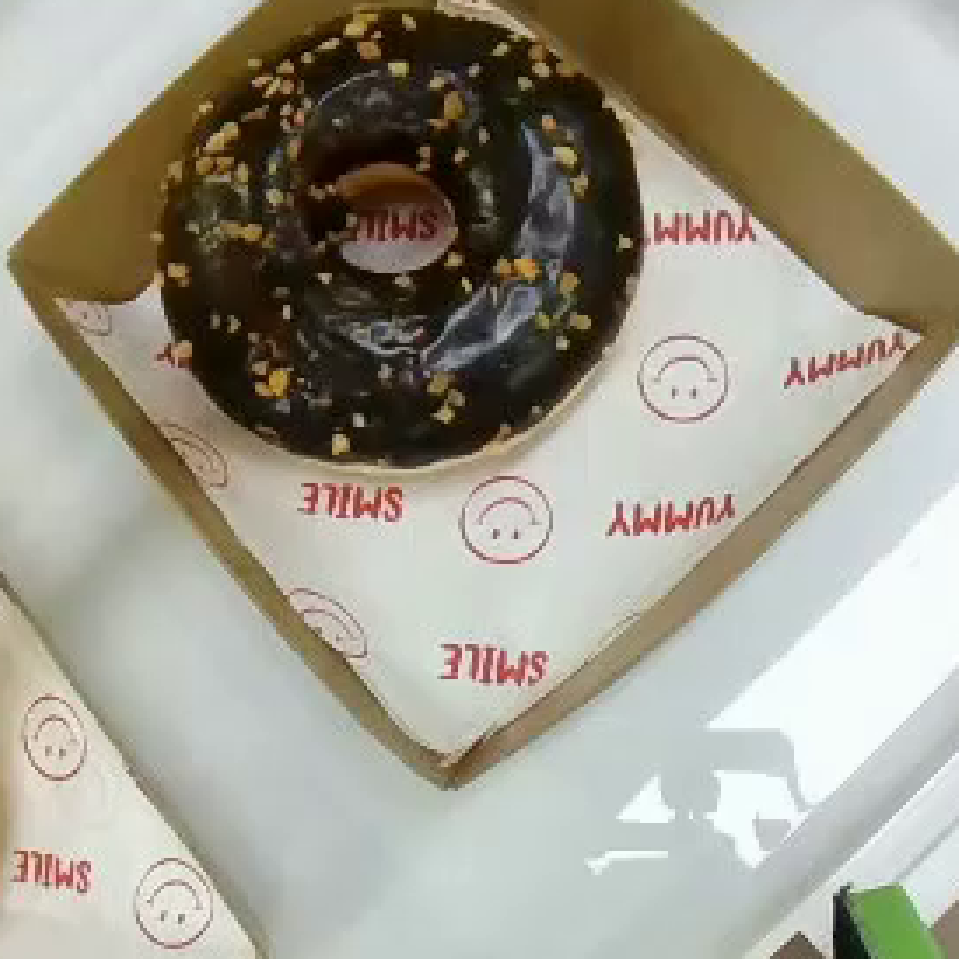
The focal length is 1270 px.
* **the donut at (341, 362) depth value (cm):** 22.6
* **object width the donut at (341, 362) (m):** 0.092
